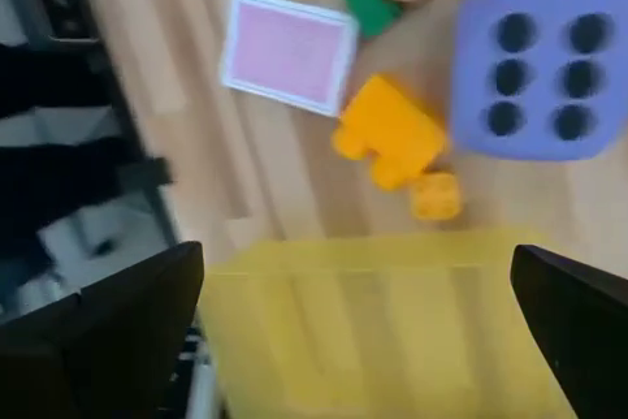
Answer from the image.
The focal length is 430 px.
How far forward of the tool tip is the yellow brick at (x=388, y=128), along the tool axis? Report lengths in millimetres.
168
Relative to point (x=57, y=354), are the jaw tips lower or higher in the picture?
higher
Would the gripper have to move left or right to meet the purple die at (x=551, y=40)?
right
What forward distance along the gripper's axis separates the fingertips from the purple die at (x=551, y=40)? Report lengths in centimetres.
10.0
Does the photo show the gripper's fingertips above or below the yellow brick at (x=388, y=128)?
below
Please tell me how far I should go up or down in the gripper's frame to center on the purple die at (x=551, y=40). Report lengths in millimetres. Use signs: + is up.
51
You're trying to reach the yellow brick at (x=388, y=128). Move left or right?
right
